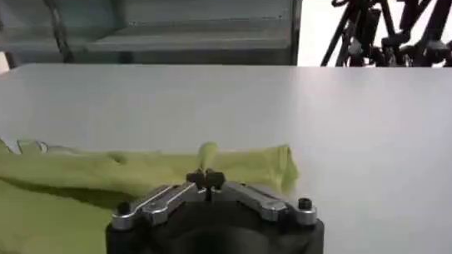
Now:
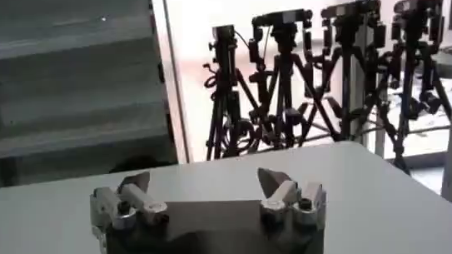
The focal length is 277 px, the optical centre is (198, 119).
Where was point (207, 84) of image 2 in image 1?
[335, 2]
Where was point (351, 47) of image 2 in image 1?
out of view
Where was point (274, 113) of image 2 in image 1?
[414, 43]
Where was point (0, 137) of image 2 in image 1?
[127, 35]
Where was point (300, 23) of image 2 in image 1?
out of view
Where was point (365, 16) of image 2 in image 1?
out of view
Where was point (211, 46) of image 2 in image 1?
out of view
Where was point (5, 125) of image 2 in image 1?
[129, 25]
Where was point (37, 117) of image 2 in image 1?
[156, 21]
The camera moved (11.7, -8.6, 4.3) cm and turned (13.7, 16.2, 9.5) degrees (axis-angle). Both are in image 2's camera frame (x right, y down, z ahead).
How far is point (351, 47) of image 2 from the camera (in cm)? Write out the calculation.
Same point in image 1: out of view, so can't triangulate
Estimated depth ≈ 116.4 cm
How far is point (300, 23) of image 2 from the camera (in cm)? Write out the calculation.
Same point in image 1: out of view, so can't triangulate
Estimated depth ≈ 127.5 cm
